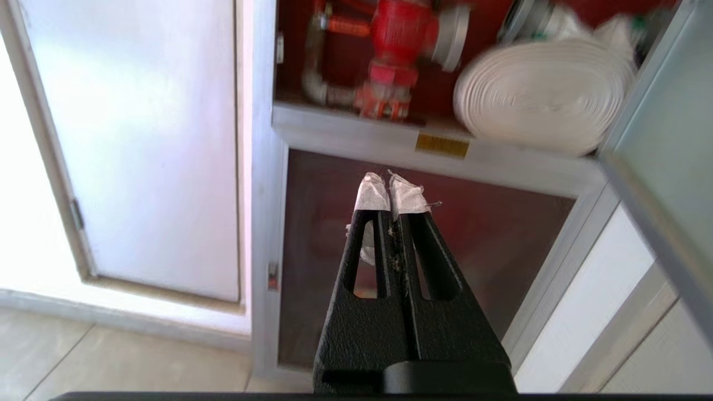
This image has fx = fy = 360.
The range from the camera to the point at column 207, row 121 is 88.1 cm.
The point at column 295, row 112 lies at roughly 62.5 cm from the camera.
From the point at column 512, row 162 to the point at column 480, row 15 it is 27.2 cm.
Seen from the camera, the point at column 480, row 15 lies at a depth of 64.5 cm.
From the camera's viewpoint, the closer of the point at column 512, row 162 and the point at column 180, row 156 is the point at column 512, row 162.
